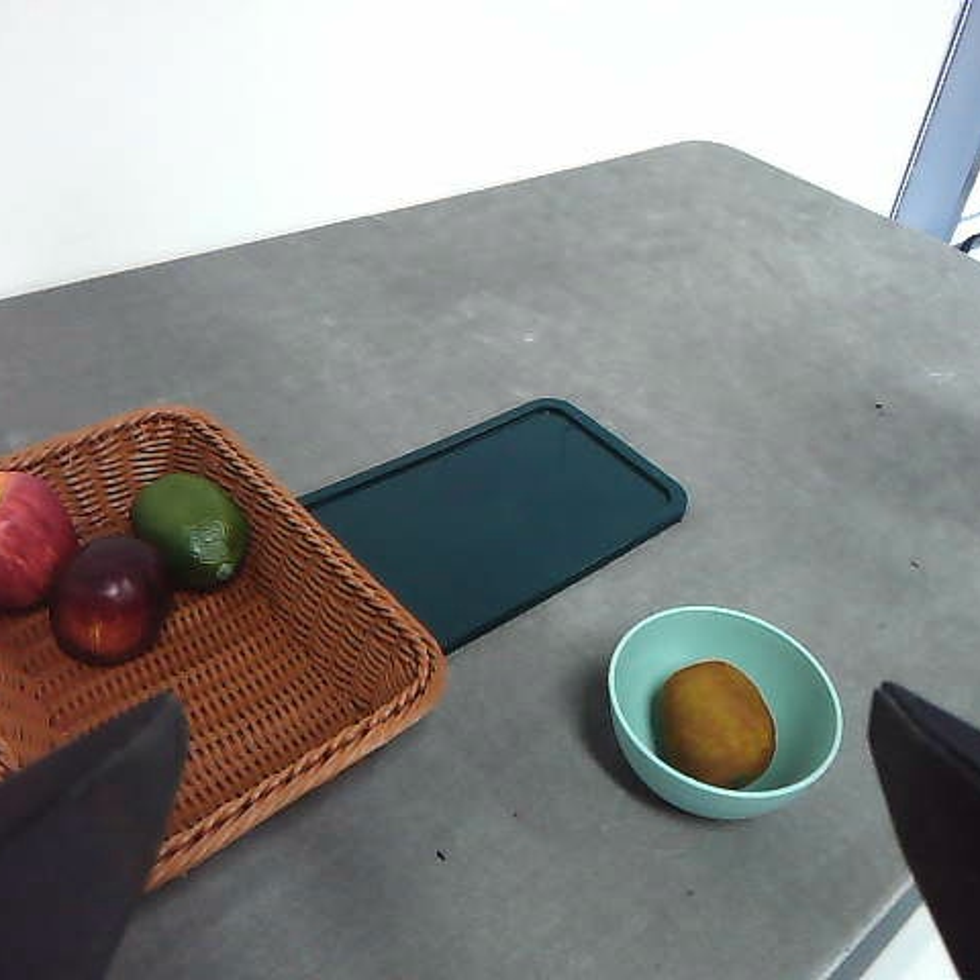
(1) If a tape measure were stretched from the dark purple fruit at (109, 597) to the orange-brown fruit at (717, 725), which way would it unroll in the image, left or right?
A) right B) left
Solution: A
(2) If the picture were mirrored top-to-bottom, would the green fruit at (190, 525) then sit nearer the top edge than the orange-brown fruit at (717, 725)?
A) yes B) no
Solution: B
